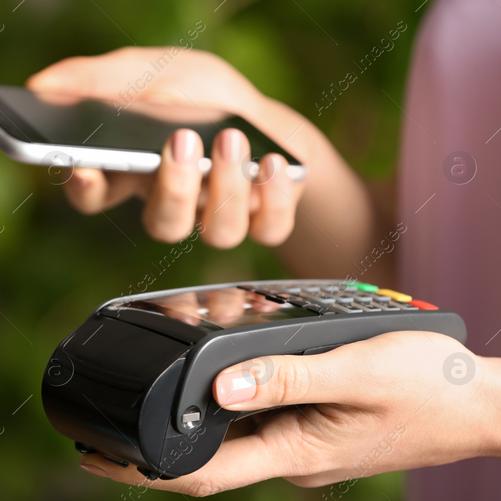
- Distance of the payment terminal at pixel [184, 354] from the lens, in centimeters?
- 27.3 centimeters
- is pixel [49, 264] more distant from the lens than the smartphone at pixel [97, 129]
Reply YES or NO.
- YES
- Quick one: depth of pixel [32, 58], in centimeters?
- 45.1 centimeters
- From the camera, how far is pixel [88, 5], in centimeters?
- 44.4 centimeters
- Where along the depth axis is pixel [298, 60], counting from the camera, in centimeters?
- 52.3 centimeters
